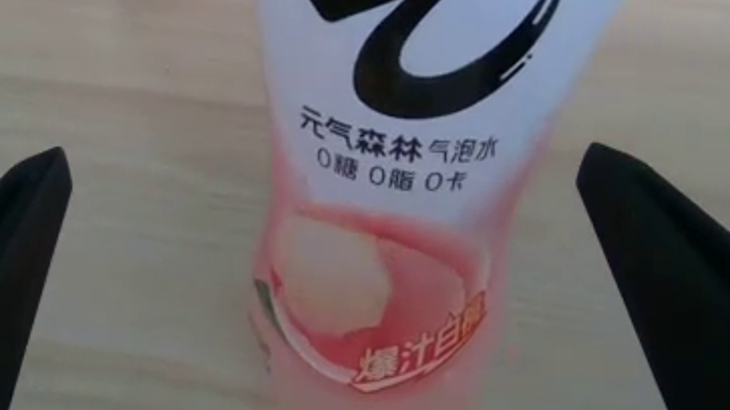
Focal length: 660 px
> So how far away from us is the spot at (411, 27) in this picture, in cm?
9.2cm
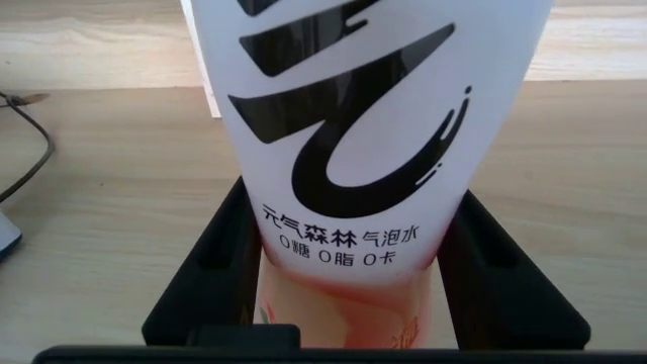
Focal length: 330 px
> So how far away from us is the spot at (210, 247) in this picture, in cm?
8.4cm
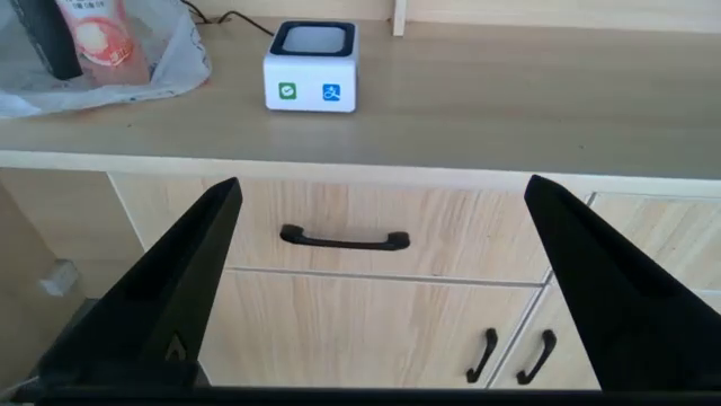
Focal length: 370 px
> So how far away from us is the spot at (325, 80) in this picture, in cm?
36.4cm
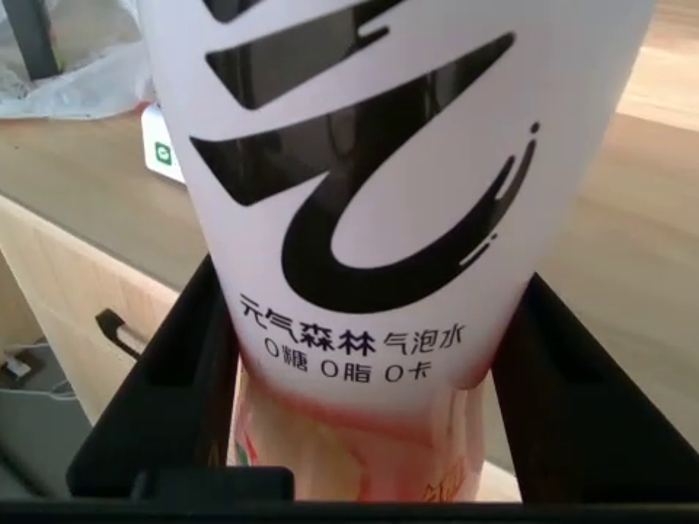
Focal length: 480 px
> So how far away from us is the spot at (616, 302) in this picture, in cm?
32.7cm
